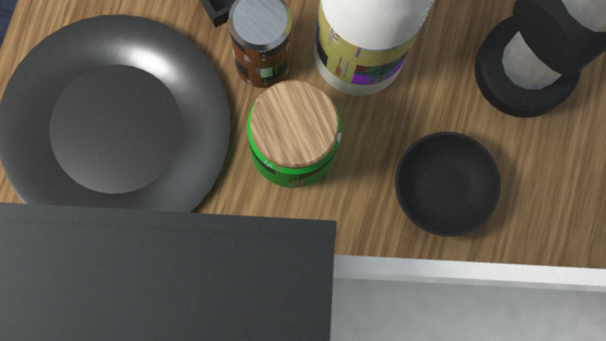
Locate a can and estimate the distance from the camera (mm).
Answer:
(261, 40), 768 mm

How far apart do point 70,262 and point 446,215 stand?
519mm

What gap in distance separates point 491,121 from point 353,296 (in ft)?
1.439

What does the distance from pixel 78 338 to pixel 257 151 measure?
1.301ft

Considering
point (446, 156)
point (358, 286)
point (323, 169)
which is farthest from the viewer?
point (446, 156)

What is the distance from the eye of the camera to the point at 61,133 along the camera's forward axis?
0.883 metres

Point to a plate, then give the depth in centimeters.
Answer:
(114, 118), 88.7 centimeters

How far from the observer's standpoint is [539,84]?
0.851 meters

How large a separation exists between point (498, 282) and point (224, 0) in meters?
0.524

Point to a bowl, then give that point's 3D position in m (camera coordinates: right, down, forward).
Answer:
(447,184), at (0.137, 0.013, 0.885)

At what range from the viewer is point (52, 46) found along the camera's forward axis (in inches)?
34.92

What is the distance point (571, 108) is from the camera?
2.965 feet

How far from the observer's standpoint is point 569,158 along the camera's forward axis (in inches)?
35.27

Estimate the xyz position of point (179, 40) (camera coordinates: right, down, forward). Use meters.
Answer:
(-0.118, -0.124, 0.890)

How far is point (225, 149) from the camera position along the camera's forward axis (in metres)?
0.874

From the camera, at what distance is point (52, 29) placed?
0.903 metres

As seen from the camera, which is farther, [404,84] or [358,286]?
[404,84]

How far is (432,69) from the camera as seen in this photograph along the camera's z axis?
2.974ft

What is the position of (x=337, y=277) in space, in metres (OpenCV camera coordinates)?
(0.019, 0.058, 0.507)

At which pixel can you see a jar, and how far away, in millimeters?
(293,133), 781 millimeters

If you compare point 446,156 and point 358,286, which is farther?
point 446,156
